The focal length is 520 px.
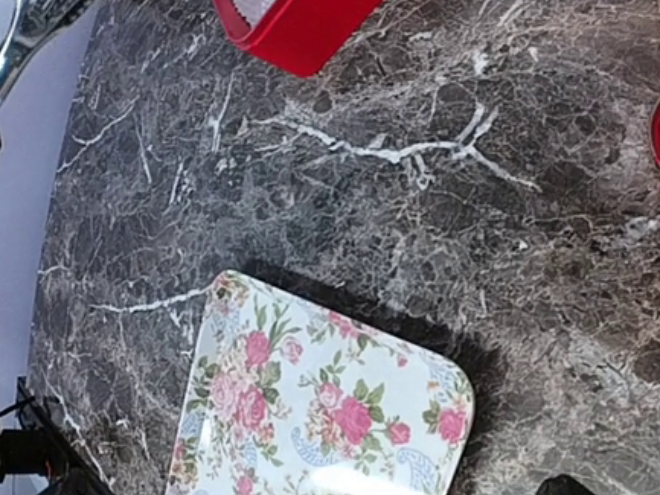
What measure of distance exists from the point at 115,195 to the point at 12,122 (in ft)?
1.153

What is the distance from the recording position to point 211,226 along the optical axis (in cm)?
40.1

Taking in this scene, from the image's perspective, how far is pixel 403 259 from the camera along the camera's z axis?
27.1cm

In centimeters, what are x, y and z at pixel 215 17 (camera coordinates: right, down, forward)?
(-10.8, -22.1, 46.0)

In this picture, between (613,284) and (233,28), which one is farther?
(233,28)

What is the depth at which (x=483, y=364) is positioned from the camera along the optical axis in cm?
22.9

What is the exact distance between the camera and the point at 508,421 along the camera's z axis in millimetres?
216

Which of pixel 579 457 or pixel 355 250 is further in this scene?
pixel 355 250

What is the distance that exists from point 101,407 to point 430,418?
399mm

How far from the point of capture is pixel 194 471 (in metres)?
0.364

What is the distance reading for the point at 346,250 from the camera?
299 millimetres

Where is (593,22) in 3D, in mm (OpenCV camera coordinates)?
(126, -107, 212)

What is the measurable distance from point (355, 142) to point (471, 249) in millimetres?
104

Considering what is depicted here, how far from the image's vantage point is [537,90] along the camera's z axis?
23.0 centimetres

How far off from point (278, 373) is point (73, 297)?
402mm

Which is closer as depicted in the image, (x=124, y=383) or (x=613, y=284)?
(x=613, y=284)

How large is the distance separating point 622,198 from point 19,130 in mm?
841

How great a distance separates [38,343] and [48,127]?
354 mm

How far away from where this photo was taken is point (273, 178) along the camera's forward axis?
355mm

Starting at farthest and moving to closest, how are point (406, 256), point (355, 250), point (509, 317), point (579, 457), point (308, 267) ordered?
point (308, 267) > point (355, 250) > point (406, 256) > point (509, 317) > point (579, 457)

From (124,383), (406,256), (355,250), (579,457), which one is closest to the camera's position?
(579,457)

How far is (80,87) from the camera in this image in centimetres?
73.7

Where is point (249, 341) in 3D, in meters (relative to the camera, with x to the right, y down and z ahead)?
(-0.054, 0.063, 0.341)
